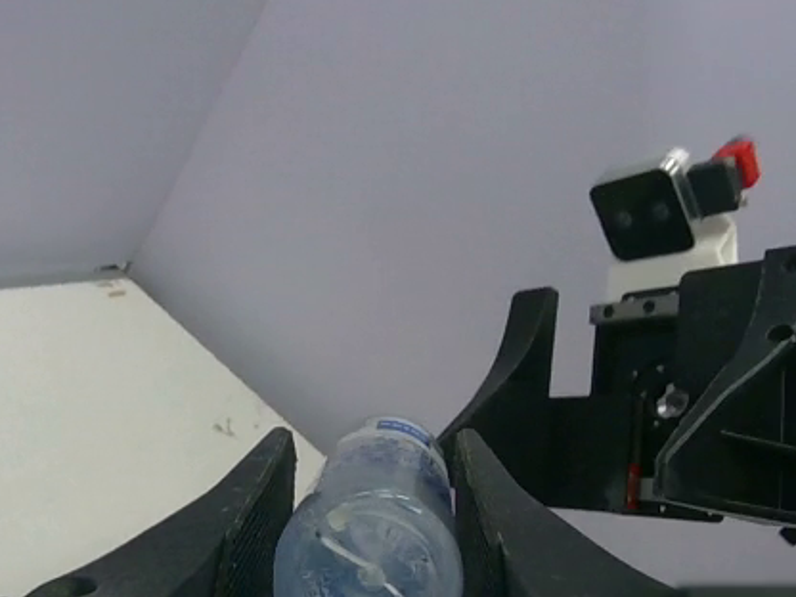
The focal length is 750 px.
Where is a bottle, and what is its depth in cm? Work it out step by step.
Position in the image: (366, 555)
Edge pixels: (276, 559), (452, 534)
Size in pixels = √((452 − 276)² + (559 − 534)²) = 178 px
Actual size ≈ 2.8 cm
Distance from the camera = focal length × actual size ÷ size in pixels = 750 × 2.8 ÷ 178 = 11.8 cm
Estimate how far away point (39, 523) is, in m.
0.57
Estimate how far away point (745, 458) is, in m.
0.24
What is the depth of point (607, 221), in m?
0.34
